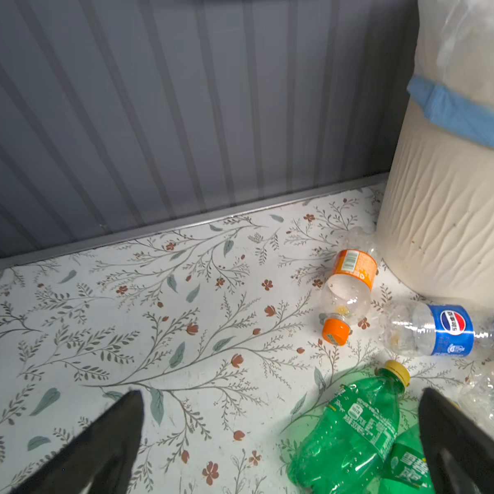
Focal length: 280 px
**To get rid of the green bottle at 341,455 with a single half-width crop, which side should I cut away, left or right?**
right

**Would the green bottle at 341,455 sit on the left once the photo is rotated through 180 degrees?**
yes

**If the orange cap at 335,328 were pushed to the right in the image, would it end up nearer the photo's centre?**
no

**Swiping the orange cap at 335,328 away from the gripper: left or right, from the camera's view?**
right

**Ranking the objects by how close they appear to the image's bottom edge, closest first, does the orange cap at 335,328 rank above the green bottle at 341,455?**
no

